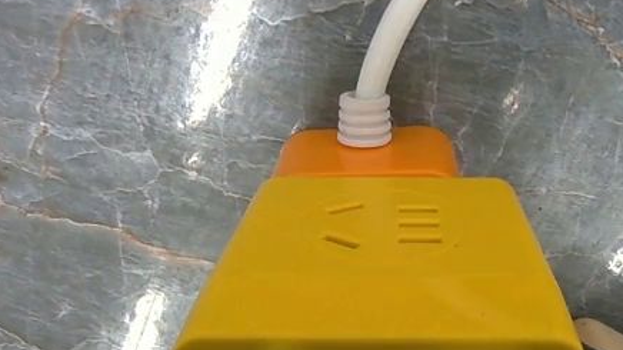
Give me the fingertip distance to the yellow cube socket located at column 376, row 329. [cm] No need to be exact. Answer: 7 cm
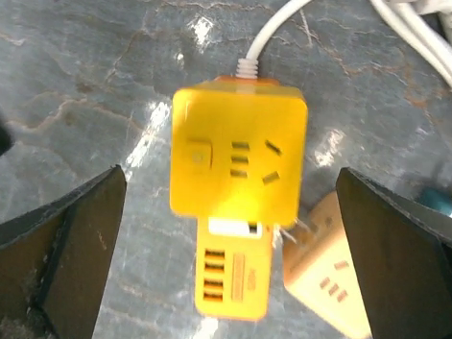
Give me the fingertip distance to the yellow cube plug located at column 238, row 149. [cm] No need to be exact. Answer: 2 cm
